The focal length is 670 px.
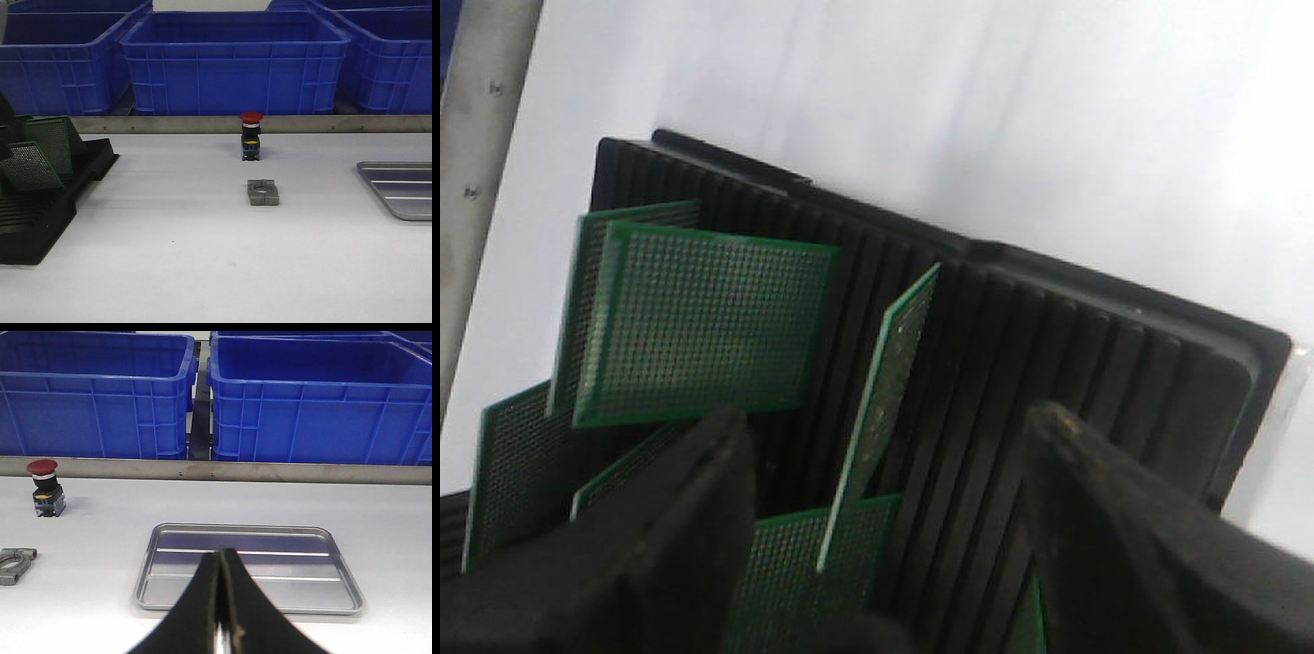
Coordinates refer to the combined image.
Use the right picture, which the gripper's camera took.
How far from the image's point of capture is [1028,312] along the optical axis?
0.196 m

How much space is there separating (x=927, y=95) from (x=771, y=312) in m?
0.103

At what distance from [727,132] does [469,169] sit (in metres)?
0.166

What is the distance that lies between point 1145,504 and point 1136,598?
1.1 cm

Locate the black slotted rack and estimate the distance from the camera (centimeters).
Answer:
(1012,342), 19.9 centimeters

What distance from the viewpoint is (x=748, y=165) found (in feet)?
0.944

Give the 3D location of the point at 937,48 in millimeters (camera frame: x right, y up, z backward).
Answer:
(22, 94, -253)

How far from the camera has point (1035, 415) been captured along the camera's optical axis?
0.367ft

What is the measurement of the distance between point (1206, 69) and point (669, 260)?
0.172m

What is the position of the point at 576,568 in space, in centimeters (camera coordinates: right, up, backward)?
(-3.1, -2.8, -7.0)

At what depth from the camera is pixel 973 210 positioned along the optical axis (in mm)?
243

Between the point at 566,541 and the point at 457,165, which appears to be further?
the point at 457,165

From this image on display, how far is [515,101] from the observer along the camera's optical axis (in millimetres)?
374

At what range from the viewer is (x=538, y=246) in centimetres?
36.2

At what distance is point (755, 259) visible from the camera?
0.689ft

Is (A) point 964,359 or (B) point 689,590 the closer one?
(B) point 689,590

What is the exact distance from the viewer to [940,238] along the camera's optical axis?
226 mm

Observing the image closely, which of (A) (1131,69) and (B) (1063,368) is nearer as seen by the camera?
(B) (1063,368)
